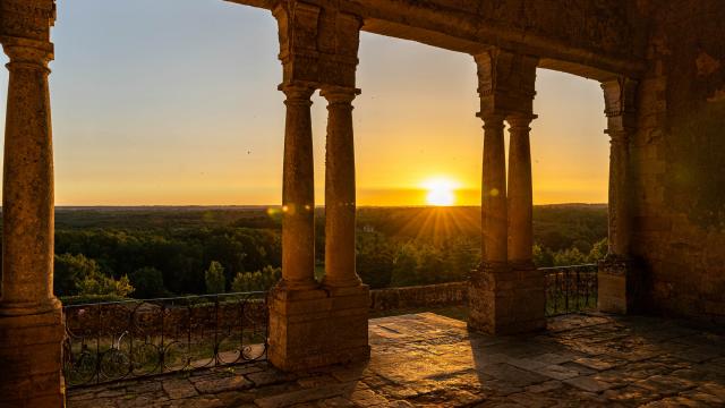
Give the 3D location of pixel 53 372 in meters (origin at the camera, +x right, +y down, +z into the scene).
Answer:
(-3.15, 1.71, 5.00)

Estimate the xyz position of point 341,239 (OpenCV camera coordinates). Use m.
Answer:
(-0.30, 0.51, 7.04)

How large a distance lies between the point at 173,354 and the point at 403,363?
8.76 meters

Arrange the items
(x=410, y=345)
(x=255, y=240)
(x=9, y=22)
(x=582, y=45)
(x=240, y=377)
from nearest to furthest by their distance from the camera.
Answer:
1. (x=9, y=22)
2. (x=240, y=377)
3. (x=410, y=345)
4. (x=582, y=45)
5. (x=255, y=240)

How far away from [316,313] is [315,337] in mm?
313

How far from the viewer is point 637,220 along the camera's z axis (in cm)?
1047

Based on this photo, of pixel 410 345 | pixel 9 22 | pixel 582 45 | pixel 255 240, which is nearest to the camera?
pixel 9 22

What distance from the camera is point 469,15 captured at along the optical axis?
788cm

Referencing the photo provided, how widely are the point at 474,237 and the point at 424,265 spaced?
18.9 meters

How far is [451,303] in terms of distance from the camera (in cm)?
1852

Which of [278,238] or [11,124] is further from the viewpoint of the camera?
[278,238]

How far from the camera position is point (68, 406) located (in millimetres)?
5309

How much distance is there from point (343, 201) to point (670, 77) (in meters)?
7.61

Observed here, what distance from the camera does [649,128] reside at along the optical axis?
402 inches

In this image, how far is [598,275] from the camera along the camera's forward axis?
34.7 feet

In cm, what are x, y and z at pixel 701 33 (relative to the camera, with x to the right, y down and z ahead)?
(660, -331, 954)

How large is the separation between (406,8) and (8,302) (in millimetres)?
6216

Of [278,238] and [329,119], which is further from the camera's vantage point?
[278,238]

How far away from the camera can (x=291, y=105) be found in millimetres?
6680

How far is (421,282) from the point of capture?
107 feet

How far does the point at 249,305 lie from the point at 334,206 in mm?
10539

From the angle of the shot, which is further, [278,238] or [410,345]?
[278,238]

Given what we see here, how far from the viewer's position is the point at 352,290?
6910 millimetres
